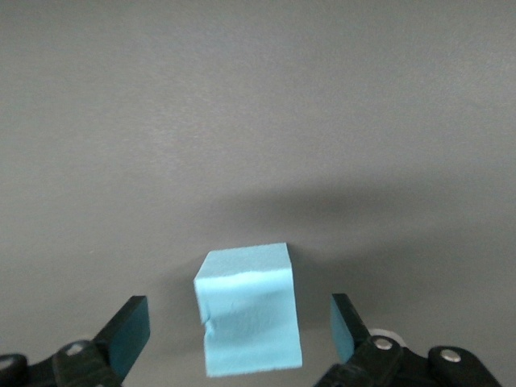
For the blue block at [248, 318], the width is 2.1 inches.
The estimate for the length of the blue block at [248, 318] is 3.2 inches.
